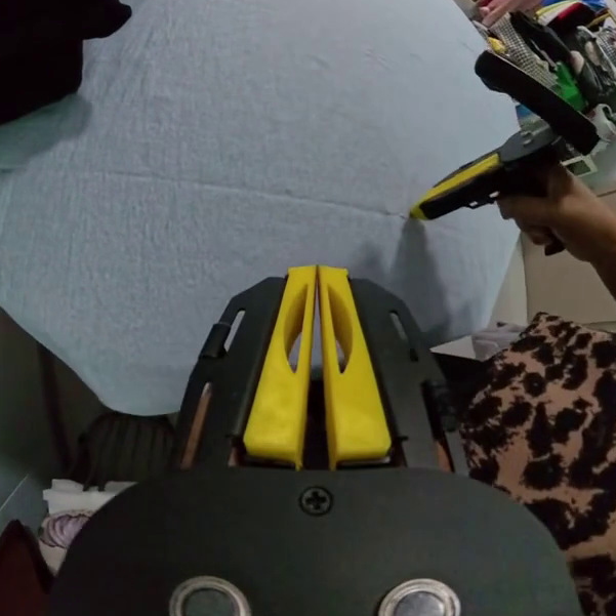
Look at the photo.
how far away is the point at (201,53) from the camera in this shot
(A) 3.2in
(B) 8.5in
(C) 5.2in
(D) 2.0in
B
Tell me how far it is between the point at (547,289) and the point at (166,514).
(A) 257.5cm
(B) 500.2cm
A
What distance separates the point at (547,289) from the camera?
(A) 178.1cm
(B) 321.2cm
A
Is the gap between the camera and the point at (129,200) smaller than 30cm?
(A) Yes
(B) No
A
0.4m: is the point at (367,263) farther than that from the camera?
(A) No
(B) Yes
A
